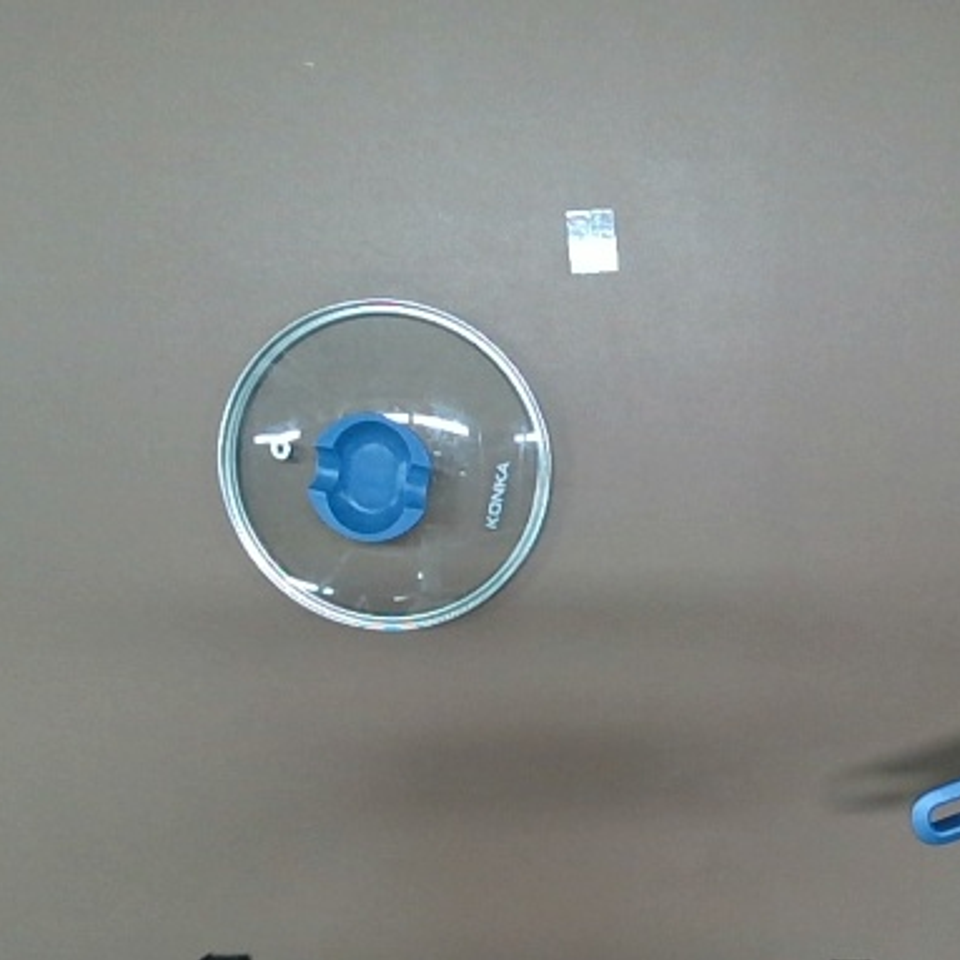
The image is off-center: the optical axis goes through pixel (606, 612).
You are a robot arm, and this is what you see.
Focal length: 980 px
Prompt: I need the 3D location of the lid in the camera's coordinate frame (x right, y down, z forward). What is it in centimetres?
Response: (-10.6, -8.4, 46.3)

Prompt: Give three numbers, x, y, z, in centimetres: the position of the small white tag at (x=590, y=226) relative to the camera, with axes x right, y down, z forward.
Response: (-0.8, -19.6, 49.3)

